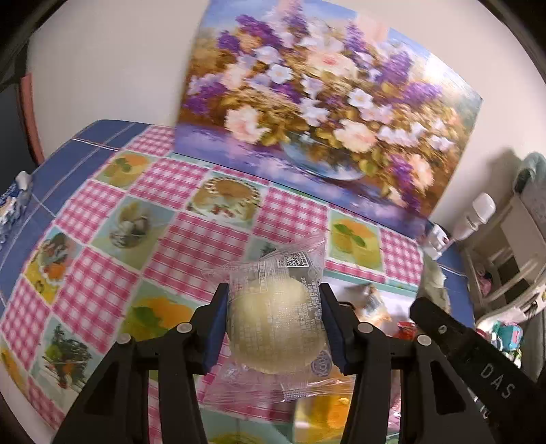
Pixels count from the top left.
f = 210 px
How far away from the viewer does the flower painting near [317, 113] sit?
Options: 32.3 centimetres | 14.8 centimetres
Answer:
32.3 centimetres
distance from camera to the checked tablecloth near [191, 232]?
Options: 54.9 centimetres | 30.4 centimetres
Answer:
30.4 centimetres
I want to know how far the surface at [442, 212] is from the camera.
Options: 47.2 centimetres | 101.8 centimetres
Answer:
47.2 centimetres
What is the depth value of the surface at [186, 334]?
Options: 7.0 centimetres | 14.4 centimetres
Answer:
7.0 centimetres
